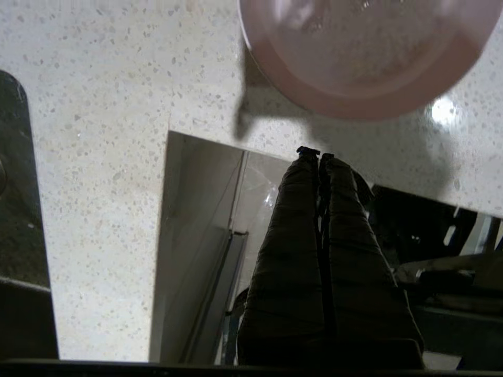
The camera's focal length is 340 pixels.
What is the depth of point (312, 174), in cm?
12.3
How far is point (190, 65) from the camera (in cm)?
21.5
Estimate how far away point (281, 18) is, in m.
0.197
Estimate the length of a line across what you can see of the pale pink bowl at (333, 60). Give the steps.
True size ≈ 10.7 cm
Edges: (253, 60), (477, 60)
Size in the image = 477 - 253 = 224 px
